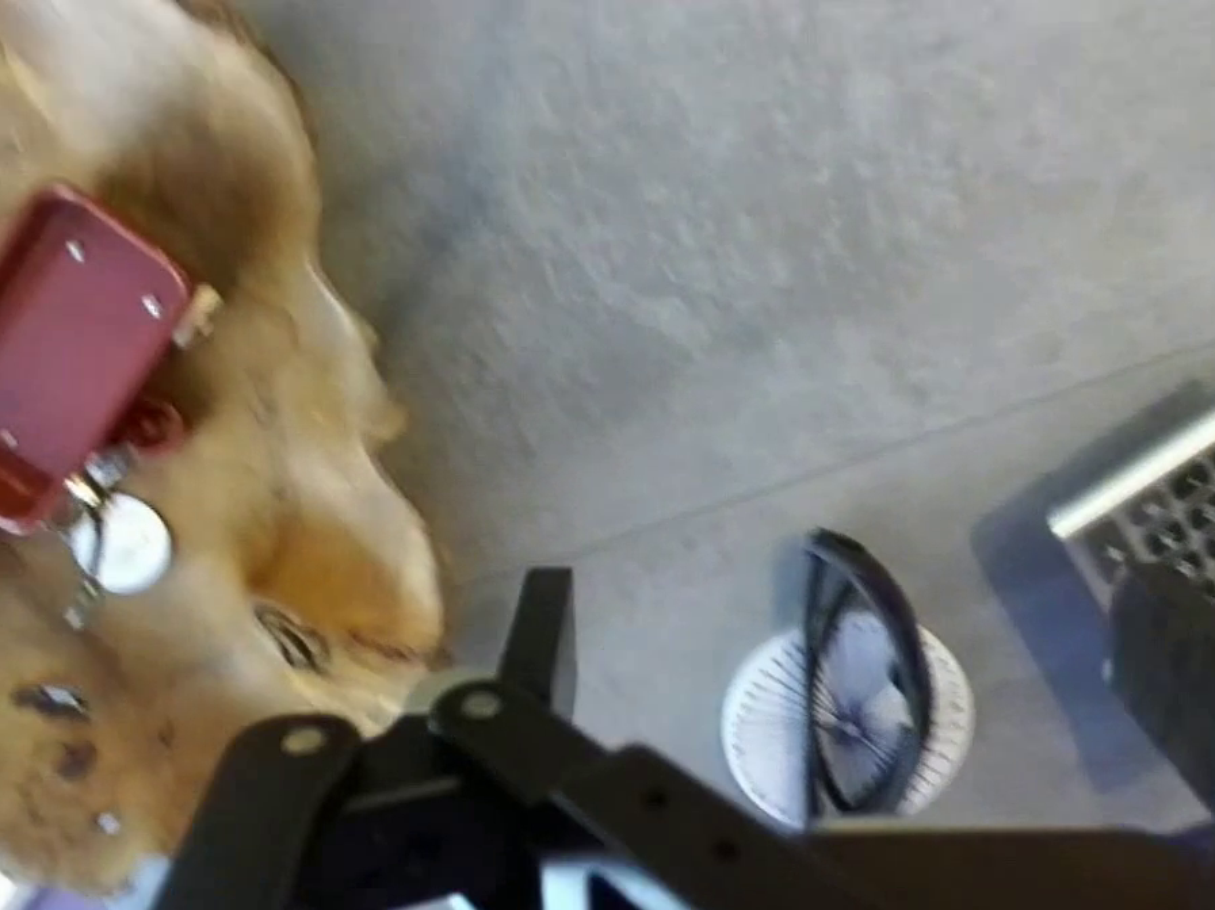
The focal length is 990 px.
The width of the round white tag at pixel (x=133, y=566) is 34 mm.
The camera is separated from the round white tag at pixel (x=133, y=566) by 357 mm.
